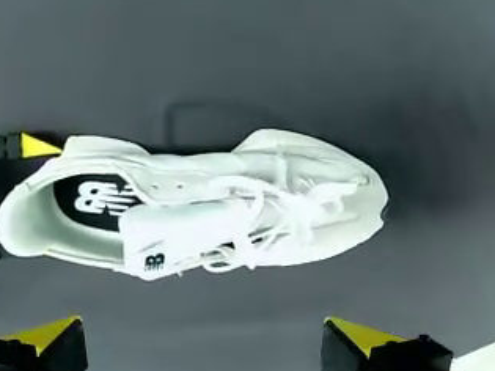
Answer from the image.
Question: What's the distance from my viewpoint to the sneaker at (283,200)? (Unit: inches) Roughly is fine.
Answer: 8 inches

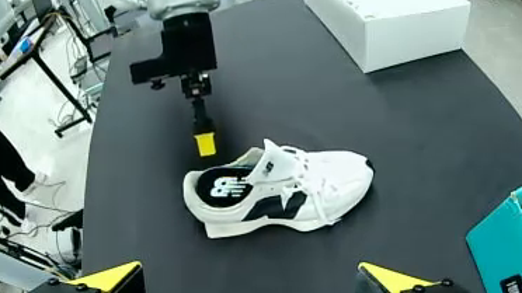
Question: What's the distance from my viewpoint to the shoe at (288,187)? (Unit: inches) Roughly is fine.
Answer: 16 inches

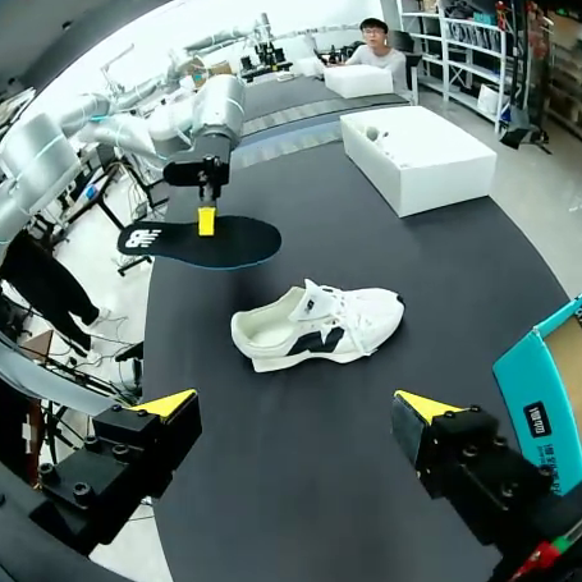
Question: What's the distance from my viewpoint to the white box at (424,163)? (Unit: inches) Roughly is fine.
Answer: 19 inches

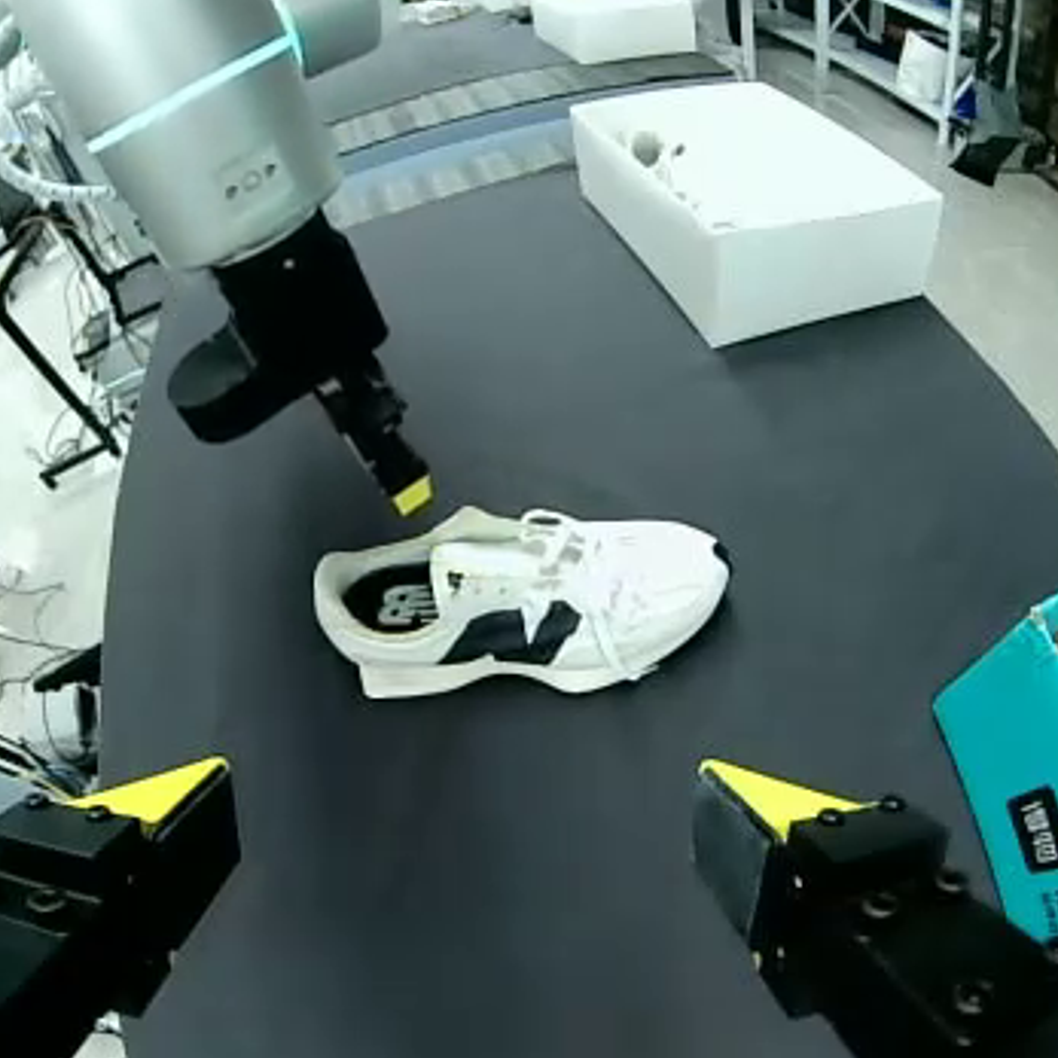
Question: What's the distance from my viewpoint to the white box at (775,224)? (Unit: inches) Roughly is fine.
Answer: 19 inches

